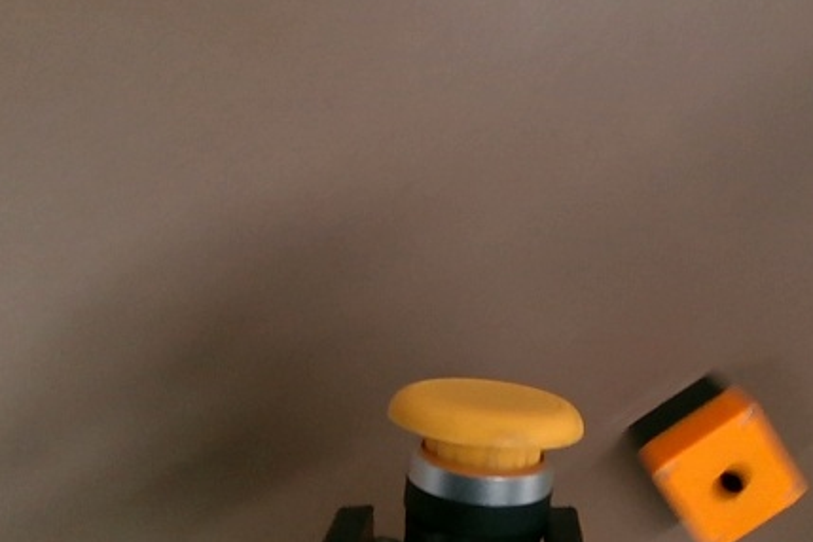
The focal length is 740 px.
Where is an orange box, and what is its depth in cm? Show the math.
Position in the image: (713, 453)
Edges: (675, 397), (759, 523)
Size in the image = sqrt((759 - 675)^2 + (523 - 397)^2) = 151 px
Physical size ≈ 9.6 cm
Depth = focal length * physical size / size in the image = 740 * 9.6 / 151 = 47.0 cm
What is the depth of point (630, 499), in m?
0.52
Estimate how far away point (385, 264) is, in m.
0.46
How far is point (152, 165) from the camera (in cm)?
43.0
